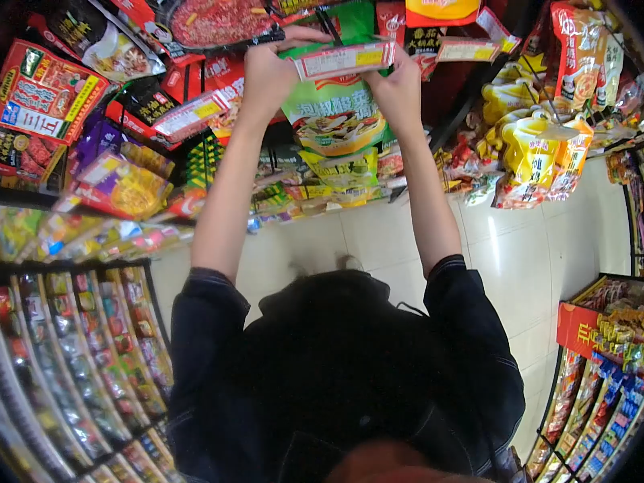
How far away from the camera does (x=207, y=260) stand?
321 millimetres

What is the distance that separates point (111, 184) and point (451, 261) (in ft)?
2.350

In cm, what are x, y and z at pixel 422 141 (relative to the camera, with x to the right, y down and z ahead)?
(13.3, -12.9, 28.6)

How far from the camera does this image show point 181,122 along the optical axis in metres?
0.243

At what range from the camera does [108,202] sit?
0.428 metres

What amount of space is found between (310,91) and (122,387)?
1.773 m

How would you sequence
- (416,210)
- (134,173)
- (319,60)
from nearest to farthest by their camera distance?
(319,60), (416,210), (134,173)

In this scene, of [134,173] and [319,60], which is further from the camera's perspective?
[134,173]

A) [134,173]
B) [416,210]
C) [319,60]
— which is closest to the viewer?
[319,60]

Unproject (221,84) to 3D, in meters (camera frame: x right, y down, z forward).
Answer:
(-0.171, -0.273, 0.339)

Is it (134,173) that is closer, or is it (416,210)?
(416,210)

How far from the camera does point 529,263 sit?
122.8 cm

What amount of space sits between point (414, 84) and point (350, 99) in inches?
3.99

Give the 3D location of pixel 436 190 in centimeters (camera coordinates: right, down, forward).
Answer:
(16.5, -7.2, 32.2)

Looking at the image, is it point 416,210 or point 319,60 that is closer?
point 319,60

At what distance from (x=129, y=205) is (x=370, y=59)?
598mm

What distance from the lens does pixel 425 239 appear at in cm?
37.5

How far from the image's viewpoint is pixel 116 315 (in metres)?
1.142

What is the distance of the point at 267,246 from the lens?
148.3 centimetres

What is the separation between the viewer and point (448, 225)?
1.143 ft

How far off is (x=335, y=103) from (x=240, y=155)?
0.155 metres

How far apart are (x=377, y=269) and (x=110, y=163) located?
5.007ft

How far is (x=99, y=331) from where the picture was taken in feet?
3.191
